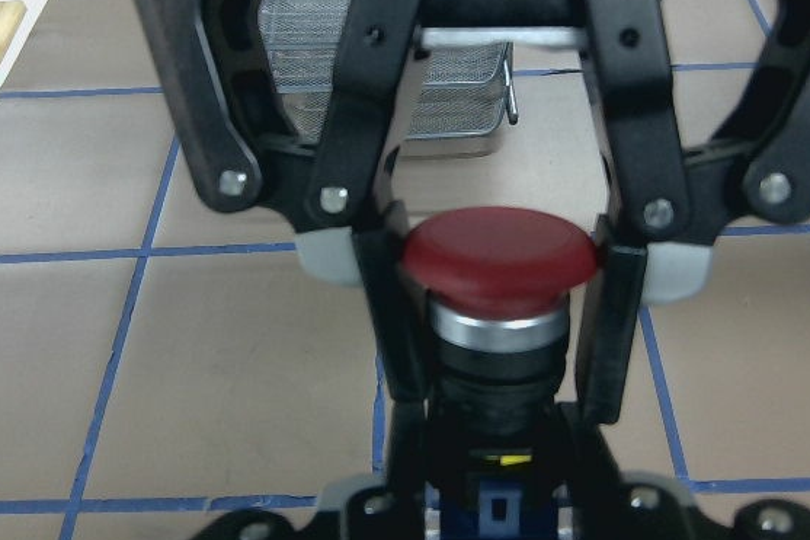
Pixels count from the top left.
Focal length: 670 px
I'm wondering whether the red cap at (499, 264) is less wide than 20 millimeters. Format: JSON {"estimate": false}
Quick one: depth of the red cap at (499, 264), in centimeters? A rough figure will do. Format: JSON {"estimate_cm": 12}
